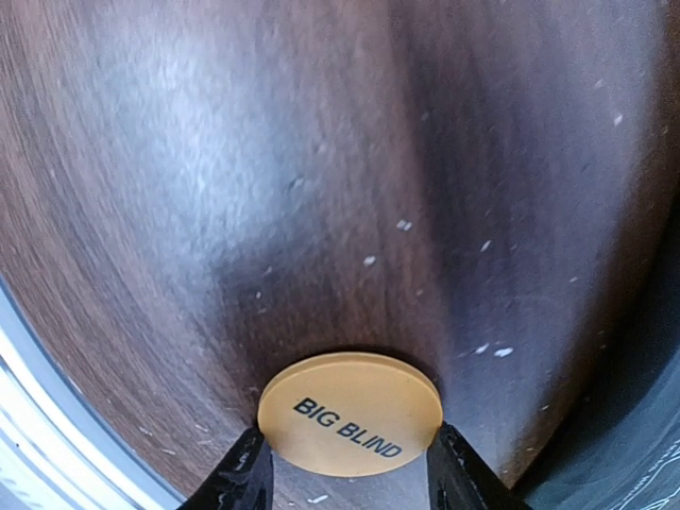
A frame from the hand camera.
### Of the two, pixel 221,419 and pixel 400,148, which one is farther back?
pixel 221,419

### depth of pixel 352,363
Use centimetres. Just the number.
7.8

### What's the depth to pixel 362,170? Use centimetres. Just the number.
6.7

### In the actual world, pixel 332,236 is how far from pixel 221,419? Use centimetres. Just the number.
6.3

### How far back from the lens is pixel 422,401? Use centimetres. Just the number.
8.2

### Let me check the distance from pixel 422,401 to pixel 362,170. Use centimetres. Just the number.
5.6

